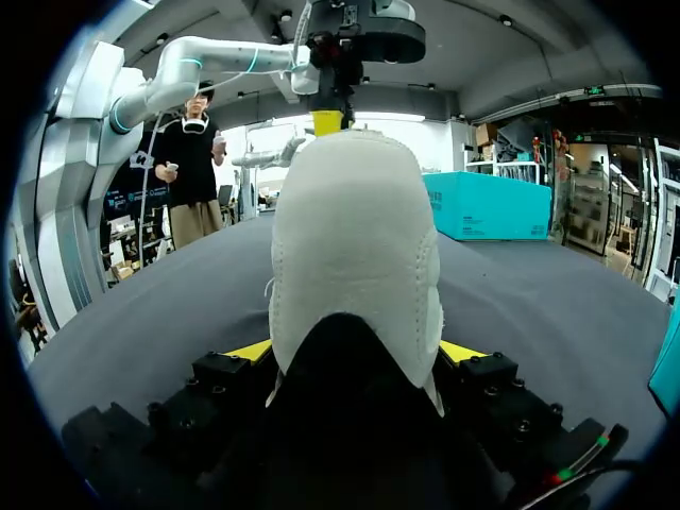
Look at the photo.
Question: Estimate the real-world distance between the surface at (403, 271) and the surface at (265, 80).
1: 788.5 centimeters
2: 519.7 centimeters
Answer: 2: 519.7 centimeters

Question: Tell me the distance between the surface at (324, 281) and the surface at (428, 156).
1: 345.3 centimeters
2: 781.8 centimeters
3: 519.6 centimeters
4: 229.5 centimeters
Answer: 3: 519.6 centimeters

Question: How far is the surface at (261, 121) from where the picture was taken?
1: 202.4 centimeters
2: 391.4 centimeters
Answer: 2: 391.4 centimeters

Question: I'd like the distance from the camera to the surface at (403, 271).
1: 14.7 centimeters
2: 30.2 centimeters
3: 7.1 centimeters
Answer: 3: 7.1 centimeters

